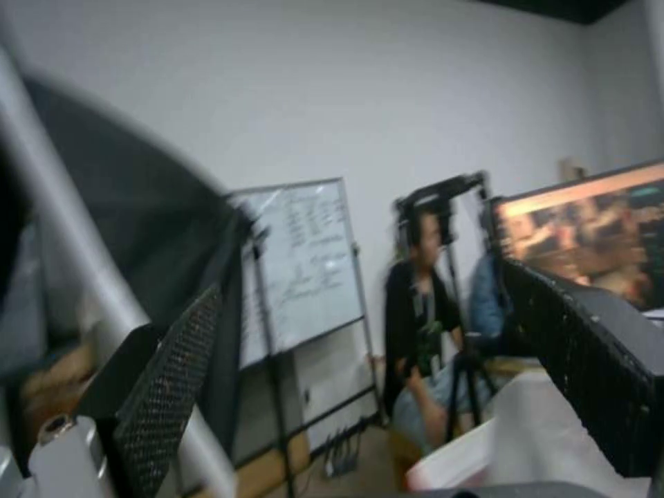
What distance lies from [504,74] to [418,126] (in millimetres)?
1326

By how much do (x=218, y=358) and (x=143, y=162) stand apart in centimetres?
32.2

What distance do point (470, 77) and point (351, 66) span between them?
1339mm

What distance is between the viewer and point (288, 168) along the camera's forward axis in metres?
2.289

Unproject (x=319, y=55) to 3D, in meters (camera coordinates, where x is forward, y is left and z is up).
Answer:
(2.434, 0.089, 1.060)

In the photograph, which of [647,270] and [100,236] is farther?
[647,270]

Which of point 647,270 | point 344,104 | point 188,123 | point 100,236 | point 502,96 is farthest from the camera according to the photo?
point 502,96

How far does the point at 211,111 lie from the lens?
2053 millimetres

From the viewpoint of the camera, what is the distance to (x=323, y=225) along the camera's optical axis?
2.364 meters

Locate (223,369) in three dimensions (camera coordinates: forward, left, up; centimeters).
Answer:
(66.8, 21.5, -17.7)

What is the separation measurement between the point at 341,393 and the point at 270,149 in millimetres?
1448

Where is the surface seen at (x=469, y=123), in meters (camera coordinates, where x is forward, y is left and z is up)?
(3.123, -1.276, 0.887)

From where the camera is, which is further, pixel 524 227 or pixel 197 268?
pixel 524 227

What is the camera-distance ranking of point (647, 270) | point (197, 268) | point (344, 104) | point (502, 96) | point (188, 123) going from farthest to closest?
point (502, 96) → point (344, 104) → point (188, 123) → point (647, 270) → point (197, 268)

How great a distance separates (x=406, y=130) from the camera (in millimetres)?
2763

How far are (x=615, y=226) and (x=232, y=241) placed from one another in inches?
47.20

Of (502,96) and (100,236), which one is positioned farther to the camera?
(502,96)

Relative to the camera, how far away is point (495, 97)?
3.327 m

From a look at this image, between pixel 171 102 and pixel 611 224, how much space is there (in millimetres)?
2124

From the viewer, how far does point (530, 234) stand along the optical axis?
3.689 ft

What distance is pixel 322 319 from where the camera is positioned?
2.377 meters

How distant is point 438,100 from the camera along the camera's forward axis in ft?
9.685

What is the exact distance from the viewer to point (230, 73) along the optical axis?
2.118m
